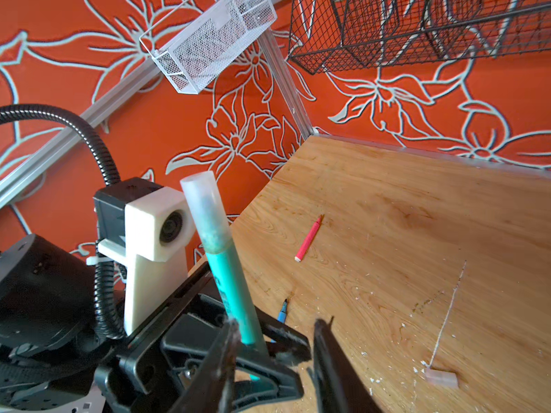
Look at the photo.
| translucent pen cap position in the image | [202, 204] |
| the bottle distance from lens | bottle not found |
| est. distance the spot at pixel [498, 62] to the spot at pixel [52, 60] | 78.5 centimetres |
| red pen position in the image | [309, 237] |
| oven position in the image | not in the image |
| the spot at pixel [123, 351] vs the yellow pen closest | not in frame |
